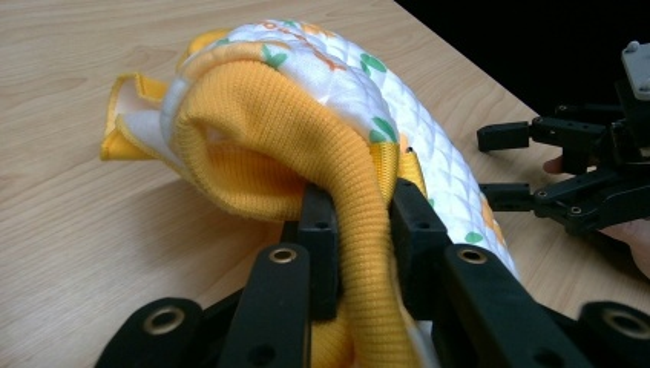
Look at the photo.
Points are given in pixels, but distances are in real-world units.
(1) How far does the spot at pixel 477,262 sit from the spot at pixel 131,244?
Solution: 0.171 m
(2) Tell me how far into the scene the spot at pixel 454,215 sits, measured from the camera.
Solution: 0.117 m
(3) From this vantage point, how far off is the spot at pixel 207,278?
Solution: 0.175 m
